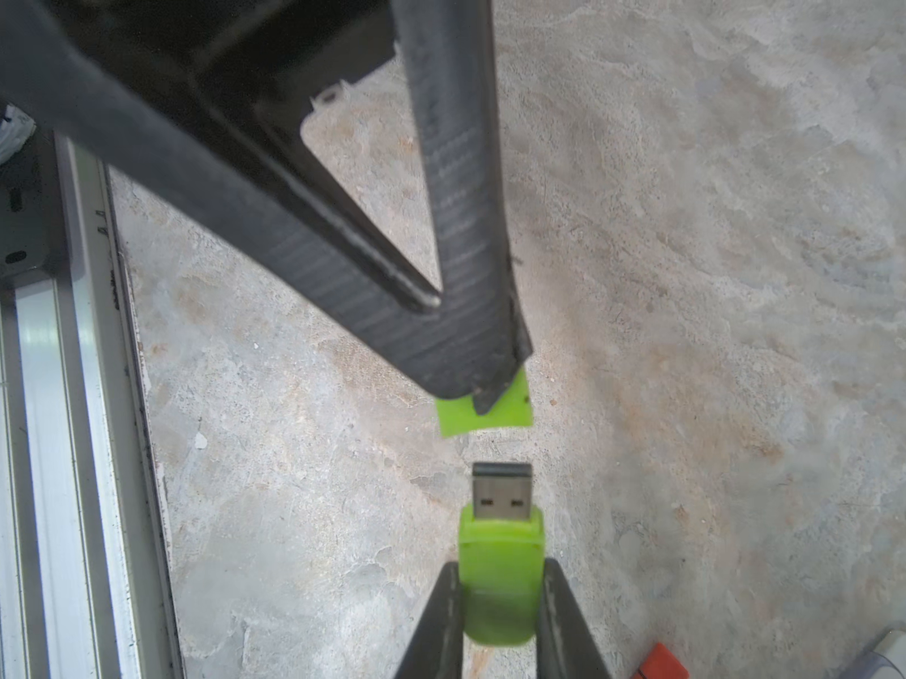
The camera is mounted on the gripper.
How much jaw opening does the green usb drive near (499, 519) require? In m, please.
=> 0.018 meters.
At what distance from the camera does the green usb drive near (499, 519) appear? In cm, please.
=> 8.2 centimeters.
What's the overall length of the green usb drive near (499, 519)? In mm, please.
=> 39 millimeters.
